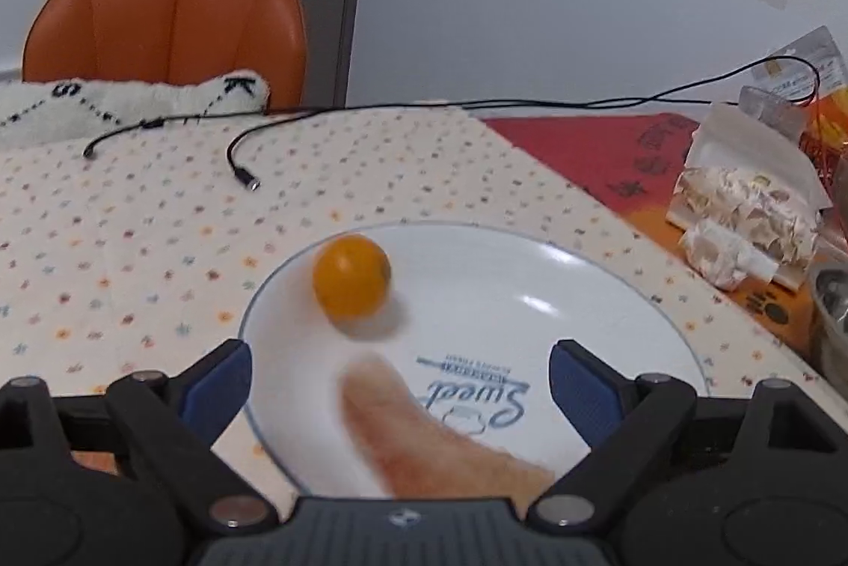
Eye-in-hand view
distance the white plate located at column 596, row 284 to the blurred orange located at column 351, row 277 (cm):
13.3
